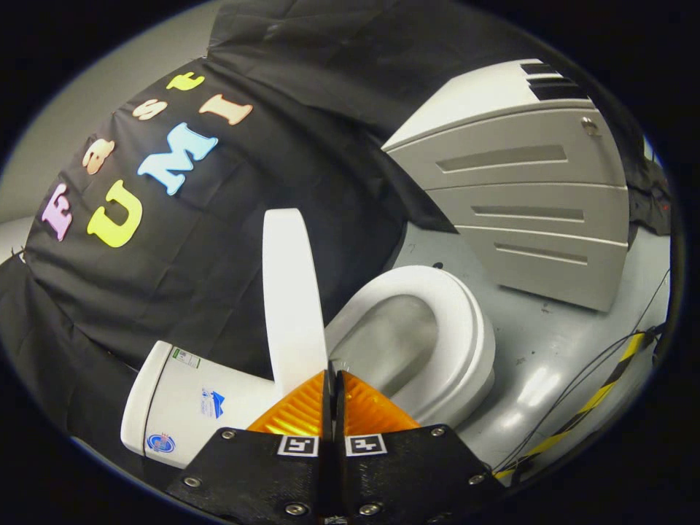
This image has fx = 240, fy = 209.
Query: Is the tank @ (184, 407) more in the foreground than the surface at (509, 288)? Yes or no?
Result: yes
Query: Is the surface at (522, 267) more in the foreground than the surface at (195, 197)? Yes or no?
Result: yes
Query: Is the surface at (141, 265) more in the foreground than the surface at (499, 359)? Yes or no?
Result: no
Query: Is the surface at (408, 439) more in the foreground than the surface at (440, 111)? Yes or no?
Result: yes
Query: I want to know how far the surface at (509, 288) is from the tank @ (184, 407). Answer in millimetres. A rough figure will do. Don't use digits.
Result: eight hundred eighty-two millimetres
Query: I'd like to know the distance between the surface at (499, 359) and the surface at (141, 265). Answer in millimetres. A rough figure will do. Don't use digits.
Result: one thousand three hundred sixty-one millimetres
